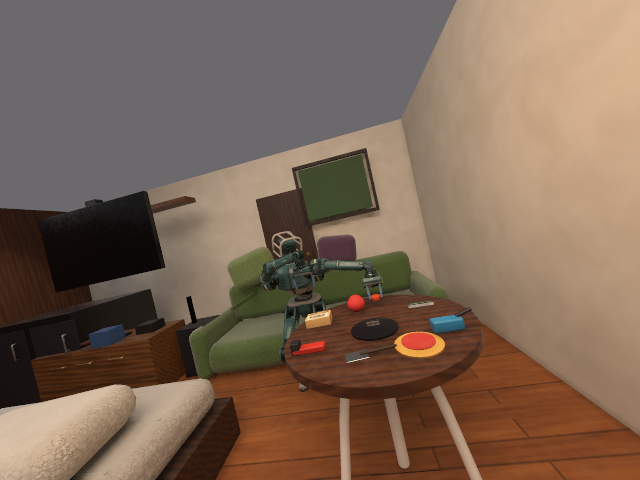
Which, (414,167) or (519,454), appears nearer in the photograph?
(519,454)

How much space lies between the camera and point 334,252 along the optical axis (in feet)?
9.185

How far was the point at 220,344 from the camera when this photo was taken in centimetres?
252.9

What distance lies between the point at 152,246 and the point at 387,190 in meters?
3.337

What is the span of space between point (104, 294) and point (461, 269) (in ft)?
19.413

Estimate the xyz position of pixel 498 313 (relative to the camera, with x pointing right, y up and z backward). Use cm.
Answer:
(157.9, -65.0, -205.5)

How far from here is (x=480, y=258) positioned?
2150 millimetres

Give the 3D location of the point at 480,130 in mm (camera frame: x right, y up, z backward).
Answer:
(1207, 824, -1747)

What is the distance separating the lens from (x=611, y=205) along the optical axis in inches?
39.32

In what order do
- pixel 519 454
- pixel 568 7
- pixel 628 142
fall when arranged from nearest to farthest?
pixel 628 142
pixel 568 7
pixel 519 454

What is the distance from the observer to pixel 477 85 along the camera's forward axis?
5.480 feet

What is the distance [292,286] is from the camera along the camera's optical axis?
5.953ft

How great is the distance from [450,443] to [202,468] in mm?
1363

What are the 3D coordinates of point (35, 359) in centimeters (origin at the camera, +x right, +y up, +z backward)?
(-316.9, -133.1, -258.7)

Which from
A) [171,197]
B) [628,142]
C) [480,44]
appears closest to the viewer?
[628,142]

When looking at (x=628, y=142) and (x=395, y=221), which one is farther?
(x=395, y=221)

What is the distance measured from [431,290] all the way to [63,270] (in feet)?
15.013

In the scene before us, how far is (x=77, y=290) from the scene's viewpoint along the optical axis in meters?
4.188

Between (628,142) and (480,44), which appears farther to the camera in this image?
(480,44)

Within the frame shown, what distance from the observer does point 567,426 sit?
120.8 cm

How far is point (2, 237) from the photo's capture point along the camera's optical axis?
3.431 meters

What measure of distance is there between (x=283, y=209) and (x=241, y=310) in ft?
5.372

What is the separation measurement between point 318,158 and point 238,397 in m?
3.240
